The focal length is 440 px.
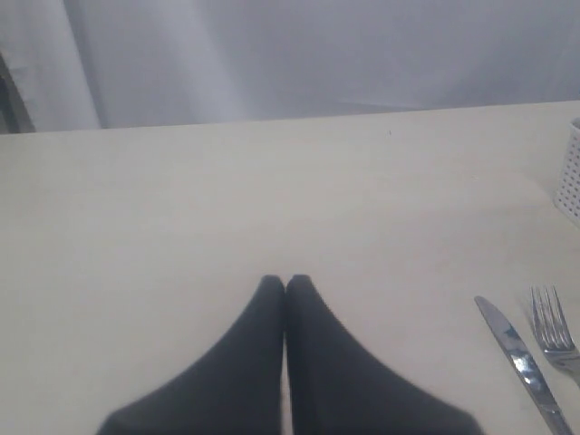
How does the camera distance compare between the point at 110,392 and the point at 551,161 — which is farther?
the point at 551,161

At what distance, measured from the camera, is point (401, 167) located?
21.93 inches

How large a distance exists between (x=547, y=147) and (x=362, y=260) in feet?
1.149

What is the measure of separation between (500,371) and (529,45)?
2.112 feet

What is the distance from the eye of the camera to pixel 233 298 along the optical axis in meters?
0.375

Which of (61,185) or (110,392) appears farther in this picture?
(61,185)

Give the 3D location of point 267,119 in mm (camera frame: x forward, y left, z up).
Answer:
(798, 37, 140)

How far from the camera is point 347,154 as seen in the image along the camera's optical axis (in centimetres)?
58.9

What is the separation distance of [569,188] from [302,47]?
444 mm

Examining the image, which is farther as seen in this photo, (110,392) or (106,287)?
(106,287)

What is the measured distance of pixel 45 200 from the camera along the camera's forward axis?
0.512 m

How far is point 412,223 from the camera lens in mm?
456

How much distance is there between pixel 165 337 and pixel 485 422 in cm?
22.7

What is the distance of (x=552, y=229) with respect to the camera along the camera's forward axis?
441 mm

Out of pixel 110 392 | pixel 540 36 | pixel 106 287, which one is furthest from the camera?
pixel 540 36

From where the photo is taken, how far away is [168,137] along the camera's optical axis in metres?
0.651

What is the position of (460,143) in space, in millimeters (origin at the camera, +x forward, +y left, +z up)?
(606, -233, 73)

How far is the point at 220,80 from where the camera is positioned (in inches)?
29.42

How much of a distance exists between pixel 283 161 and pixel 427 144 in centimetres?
20.0

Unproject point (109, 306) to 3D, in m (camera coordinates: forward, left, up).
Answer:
(0.372, 0.148, -0.091)

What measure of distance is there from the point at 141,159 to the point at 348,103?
382 mm

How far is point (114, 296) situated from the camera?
38.2cm

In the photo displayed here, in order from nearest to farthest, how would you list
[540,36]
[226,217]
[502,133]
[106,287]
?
[106,287], [226,217], [502,133], [540,36]
